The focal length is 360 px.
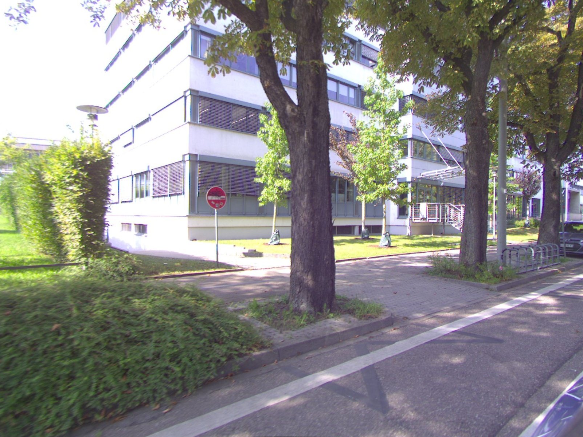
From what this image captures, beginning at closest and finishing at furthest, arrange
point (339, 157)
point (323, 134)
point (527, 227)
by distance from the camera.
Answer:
point (323, 134), point (339, 157), point (527, 227)

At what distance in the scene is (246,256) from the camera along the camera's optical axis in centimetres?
1369

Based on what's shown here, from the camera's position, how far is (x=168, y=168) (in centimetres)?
1883

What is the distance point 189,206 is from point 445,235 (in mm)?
17083

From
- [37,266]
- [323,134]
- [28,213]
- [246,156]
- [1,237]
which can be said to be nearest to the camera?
[323,134]

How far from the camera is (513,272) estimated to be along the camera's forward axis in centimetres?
961

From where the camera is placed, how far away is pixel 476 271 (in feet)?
30.3

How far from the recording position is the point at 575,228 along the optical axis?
16.8 metres

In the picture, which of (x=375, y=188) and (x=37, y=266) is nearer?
(x=37, y=266)

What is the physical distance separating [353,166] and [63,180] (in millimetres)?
11499

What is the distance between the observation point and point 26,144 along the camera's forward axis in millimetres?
10021

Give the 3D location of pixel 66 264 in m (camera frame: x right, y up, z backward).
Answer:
(-4.60, -0.90, -7.35)

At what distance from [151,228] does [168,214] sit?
3.08m

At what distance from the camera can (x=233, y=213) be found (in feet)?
61.6

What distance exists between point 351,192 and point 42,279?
809 inches

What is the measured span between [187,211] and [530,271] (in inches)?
545

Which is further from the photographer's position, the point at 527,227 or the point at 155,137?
the point at 527,227

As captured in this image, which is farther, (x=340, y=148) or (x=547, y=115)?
(x=340, y=148)

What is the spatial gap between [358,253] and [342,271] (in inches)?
146

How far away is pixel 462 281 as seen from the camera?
348 inches

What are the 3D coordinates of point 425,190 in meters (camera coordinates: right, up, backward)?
(10.13, 2.02, -27.53)

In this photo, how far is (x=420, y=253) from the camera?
14479 mm

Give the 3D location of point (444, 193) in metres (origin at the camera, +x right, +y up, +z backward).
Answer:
(12.36, 1.96, -29.32)
